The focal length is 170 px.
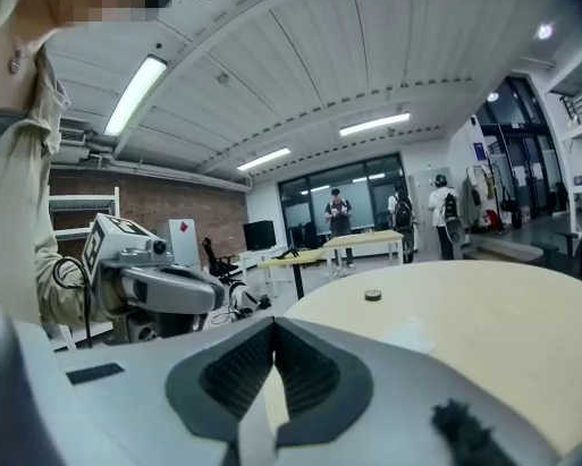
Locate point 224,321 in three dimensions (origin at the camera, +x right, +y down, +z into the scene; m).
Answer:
(-0.851, 1.153, 1.965)

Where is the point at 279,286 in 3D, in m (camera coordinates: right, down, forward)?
(-0.204, 0.999, 3.106)

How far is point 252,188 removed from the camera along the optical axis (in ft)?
16.427

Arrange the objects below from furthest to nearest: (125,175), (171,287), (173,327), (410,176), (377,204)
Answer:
(377,204), (410,176), (125,175), (173,327), (171,287)

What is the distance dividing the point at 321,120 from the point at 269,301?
2.893m

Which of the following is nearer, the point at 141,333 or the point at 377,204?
the point at 141,333

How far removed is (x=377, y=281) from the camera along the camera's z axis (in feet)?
2.228

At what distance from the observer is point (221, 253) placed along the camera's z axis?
4076 mm

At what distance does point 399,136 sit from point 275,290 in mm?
4491

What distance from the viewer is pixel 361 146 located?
3.910 meters

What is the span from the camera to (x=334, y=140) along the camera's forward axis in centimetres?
357.9

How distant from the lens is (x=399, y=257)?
6.265 ft

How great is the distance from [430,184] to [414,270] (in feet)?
11.425

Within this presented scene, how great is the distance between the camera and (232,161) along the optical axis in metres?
3.663

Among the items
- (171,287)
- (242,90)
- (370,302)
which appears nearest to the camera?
(171,287)

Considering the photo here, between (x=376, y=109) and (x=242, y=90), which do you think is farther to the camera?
(x=376, y=109)

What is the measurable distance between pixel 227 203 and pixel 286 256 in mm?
3343

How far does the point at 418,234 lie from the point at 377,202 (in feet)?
4.255

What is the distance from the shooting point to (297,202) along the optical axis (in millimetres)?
4797

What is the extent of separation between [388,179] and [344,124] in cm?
189.6

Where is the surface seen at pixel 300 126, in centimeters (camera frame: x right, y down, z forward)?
(17.2, -175.5, 255.2)

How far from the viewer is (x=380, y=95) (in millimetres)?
2041

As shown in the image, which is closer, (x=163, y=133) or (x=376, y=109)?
(x=163, y=133)
